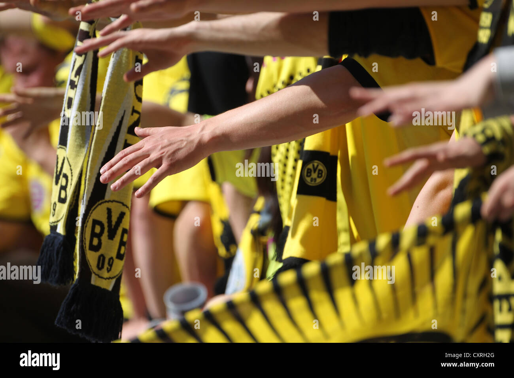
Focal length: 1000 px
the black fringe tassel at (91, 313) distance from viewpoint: 202.1cm
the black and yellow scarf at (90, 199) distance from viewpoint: 204.0cm
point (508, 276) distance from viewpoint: 145.4cm
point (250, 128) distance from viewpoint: 179.9cm
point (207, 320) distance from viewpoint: 154.9cm
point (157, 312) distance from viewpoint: 284.8cm
